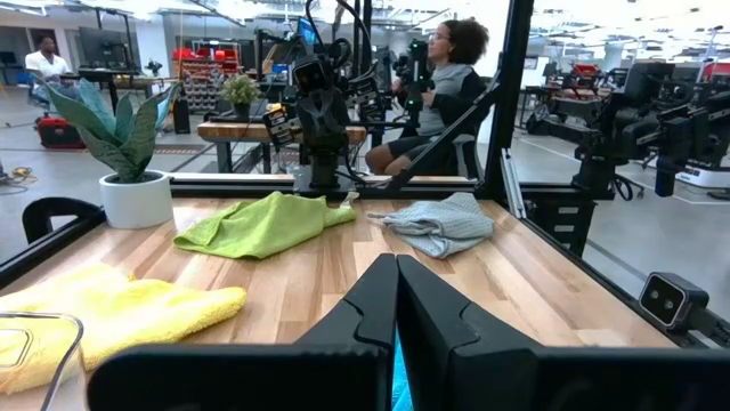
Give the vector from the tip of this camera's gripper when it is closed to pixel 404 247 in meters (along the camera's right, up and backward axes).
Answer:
(0.046, -0.039, -0.456)

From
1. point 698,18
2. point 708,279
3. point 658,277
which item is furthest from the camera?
point 698,18

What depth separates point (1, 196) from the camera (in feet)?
10.06

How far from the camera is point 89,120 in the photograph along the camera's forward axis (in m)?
0.51

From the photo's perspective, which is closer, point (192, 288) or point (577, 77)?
point (192, 288)

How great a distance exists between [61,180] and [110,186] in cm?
390.0

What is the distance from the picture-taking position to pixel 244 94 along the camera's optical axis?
1.92 meters

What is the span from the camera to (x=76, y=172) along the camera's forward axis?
376.0 cm

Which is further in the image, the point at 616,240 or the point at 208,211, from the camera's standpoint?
the point at 616,240

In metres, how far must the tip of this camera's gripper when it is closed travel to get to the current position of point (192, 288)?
0.40

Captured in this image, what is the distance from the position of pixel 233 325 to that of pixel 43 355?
0.498 ft

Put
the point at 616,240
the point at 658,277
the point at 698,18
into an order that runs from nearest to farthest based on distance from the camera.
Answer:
the point at 658,277 → the point at 616,240 → the point at 698,18

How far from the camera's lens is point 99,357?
1.056 feet

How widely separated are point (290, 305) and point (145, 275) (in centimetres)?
19.6

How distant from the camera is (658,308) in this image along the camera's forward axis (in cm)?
40.2

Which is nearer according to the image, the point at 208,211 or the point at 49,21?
the point at 208,211

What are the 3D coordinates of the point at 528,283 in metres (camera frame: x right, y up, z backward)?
(0.210, -0.097, -0.481)

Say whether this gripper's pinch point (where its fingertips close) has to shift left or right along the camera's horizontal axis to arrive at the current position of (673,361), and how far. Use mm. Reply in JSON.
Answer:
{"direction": "right", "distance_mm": 19}

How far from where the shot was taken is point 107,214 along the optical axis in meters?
0.58

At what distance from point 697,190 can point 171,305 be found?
223.27 inches

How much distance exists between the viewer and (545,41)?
4331mm

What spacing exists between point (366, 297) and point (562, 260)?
553mm

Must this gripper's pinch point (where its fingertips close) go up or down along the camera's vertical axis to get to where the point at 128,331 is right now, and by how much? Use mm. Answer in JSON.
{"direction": "down", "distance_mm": 95}

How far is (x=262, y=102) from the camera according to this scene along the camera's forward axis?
2150 millimetres

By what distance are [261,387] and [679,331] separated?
50.2cm

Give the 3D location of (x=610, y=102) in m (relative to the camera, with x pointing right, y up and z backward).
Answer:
(0.509, 0.224, -0.766)

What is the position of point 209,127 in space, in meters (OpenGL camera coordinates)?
(-0.738, 0.380, -1.713)
